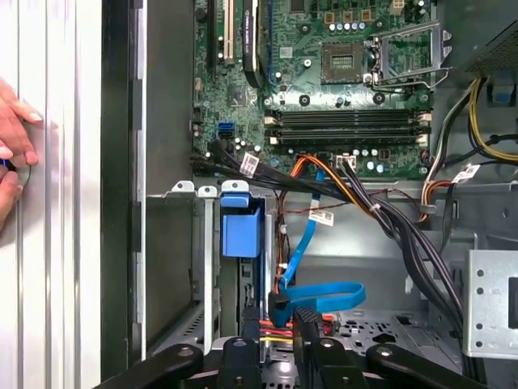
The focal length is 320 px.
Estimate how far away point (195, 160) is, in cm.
31.7
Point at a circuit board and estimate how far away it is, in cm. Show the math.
Pixel: (316, 60)
Edge pixels: (195, 84), (428, 90)
Size in the image = √((428 − 195)² + (90 − 84)²) = 233 px
True size ≈ 24.2 cm
Depth = focal length × true size ÷ size in the image = 320 × 24.2 ÷ 233 = 33.2 cm
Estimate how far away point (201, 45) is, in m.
0.35
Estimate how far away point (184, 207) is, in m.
0.34
